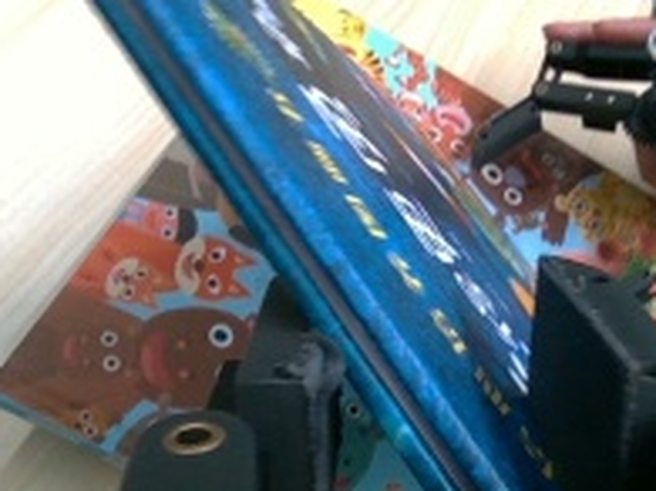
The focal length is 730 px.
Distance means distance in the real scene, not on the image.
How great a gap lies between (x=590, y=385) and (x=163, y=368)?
21.5 centimetres

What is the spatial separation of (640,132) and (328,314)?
0.30 meters

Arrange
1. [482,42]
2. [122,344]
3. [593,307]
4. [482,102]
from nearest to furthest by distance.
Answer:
[593,307], [122,344], [482,102], [482,42]

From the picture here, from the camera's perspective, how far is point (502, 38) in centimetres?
48.5

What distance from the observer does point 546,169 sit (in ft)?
1.29

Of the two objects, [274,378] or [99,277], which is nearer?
[274,378]

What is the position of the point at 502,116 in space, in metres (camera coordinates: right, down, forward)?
(0.088, -0.065, 0.362)

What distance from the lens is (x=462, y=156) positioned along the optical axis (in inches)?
14.88

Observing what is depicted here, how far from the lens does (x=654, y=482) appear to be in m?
0.07

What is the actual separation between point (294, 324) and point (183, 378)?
199mm

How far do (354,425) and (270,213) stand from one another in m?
0.21

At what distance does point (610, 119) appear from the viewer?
35.3cm

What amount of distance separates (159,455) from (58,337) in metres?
0.22

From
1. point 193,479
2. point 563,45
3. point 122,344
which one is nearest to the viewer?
point 193,479

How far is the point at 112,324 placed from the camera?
27.8 centimetres

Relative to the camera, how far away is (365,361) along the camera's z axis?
83mm

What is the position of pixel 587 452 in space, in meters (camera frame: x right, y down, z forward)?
(0.030, 0.024, 0.083)

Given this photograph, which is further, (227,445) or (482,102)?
(482,102)

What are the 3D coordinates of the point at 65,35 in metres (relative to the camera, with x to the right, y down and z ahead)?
(-0.134, -0.108, 0.385)

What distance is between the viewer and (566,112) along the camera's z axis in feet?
1.18

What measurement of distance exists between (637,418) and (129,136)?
32.8cm

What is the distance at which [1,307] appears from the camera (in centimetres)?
30.8

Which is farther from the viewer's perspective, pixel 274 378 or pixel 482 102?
pixel 482 102
